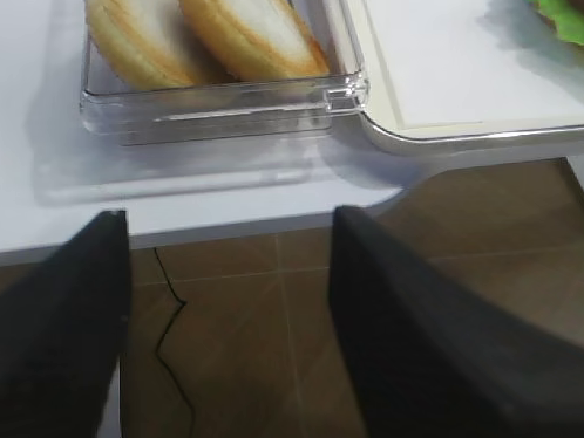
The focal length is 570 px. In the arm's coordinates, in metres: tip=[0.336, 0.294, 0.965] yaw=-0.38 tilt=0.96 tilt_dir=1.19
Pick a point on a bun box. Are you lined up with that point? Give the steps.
Bun box: at (210, 102)
Going straight down, the gripper lands at: (226, 393)
Error right in the image ≈ -0.006 m
Error up in the image ≈ 0.115 m
Image right, in the arm's axes = (cos(yaw), sin(yaw)) = (cos(-0.38), sin(-0.38)) = (0.929, -0.371)
Image up, in the arm's axes = (-sin(yaw), cos(yaw)) = (0.371, 0.929)
Move = error right * image right + error up * image up = -0.006 * (0.929, -0.371) + 0.115 * (0.371, 0.929) = (0.037, 0.109) m
New position = tip + move = (0.336, 0.294) + (0.037, 0.109) = (0.373, 0.403) m
Length of the move = sqrt(0.037^2 + 0.109^2) = 0.115 m
Lined up (within 0.02 m)? 0.115 >= 0.02, so no
